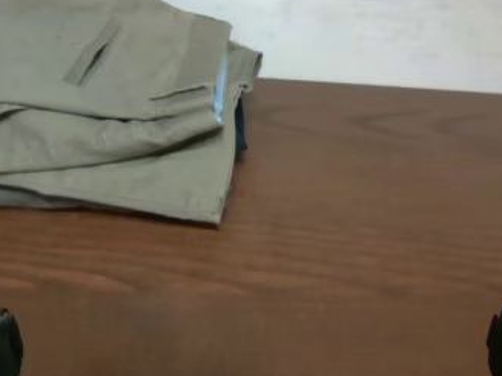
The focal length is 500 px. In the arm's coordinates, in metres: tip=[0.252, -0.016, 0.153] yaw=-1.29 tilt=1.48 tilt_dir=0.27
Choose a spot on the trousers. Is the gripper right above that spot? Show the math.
Trousers: at (39, 86)
Where the gripper would land: below the picture
Error right in the picture ≈ -0.147 m
Error up in the picture ≈ 0.267 m
Picture right, in the arm's axes = (cos(yaw), sin(yaw)) = (cos(-1.29), sin(-1.29)) = (0.277, -0.961)
Picture up, in the arm's axes = (-sin(yaw), cos(yaw)) = (0.961, 0.277)
Move = error right * picture right + error up * picture up = -0.147 * (0.277, -0.961) + 0.267 * (0.961, 0.277) = (0.216, 0.215) m
Target = tip + move = (0.252, -0.016) + (0.216, 0.215) = (0.468, 0.199) m
Length of the move = sqrt(0.216^2 + 0.215^2) = 0.305 m
Lined up (within 0.02 m)? 0.305 >= 0.02, so no
